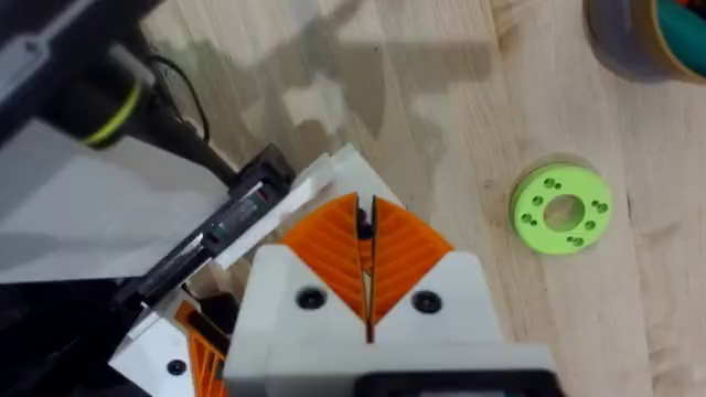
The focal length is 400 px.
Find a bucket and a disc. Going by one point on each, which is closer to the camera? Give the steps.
Bucket: at (650, 34), depth ≈ 25.7 cm
Disc: at (562, 207), depth ≈ 39.0 cm
Comparison: 25.7 < 39.0
Closer to the camera: bucket
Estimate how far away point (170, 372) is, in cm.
22.1
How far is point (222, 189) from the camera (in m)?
0.190
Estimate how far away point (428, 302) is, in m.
0.138
